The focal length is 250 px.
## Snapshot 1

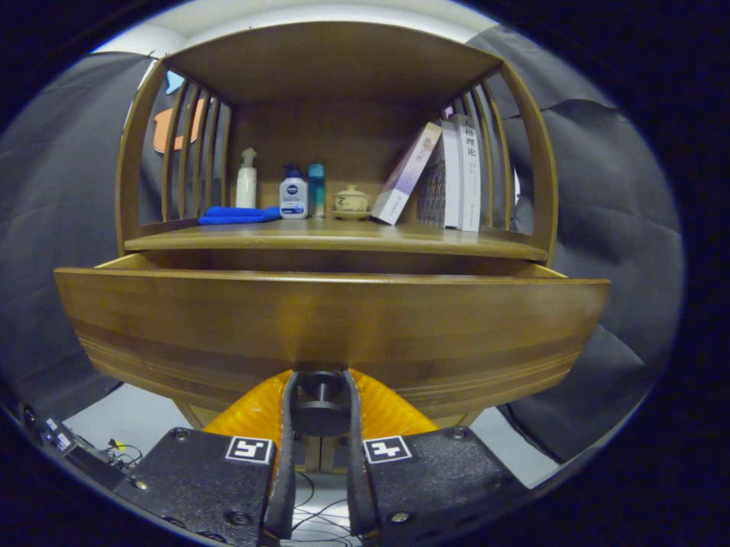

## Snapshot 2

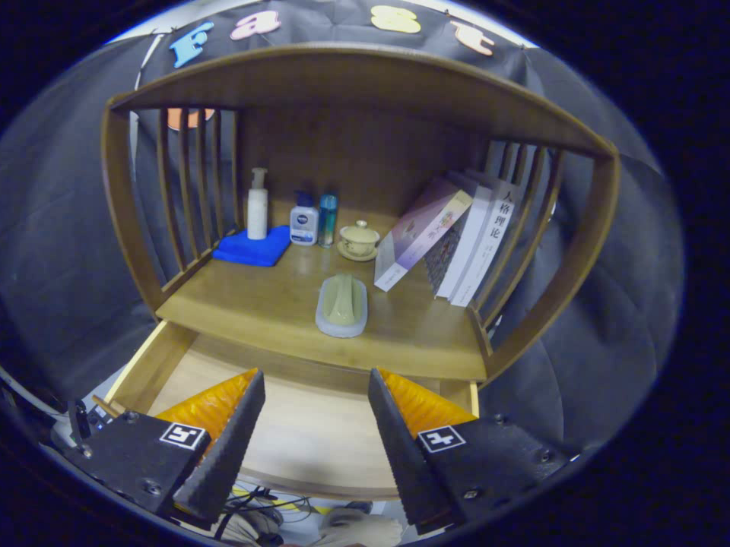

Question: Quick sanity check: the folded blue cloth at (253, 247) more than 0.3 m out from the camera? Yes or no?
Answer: Yes.

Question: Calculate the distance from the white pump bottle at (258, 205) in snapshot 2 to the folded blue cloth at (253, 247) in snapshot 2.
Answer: 0.111 m.

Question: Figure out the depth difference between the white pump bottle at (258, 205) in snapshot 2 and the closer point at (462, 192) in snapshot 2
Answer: 0.151 m.

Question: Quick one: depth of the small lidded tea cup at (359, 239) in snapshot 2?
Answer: 0.484 m.

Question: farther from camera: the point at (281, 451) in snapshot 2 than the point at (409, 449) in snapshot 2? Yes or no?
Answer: Yes.

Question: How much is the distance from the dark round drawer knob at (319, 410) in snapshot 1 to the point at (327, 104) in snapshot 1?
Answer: 0.657 m.

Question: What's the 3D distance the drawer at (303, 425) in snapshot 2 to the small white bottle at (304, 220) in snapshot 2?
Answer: 0.450 m.

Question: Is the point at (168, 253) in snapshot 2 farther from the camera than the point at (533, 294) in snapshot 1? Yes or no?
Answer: Yes.

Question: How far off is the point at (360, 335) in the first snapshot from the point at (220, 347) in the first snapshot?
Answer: 0.090 m.

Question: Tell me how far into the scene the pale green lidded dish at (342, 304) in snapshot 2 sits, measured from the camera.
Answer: 0.325 m.

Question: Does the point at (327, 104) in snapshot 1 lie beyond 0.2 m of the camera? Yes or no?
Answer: Yes.

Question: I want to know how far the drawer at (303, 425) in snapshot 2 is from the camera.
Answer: 0.297 m.

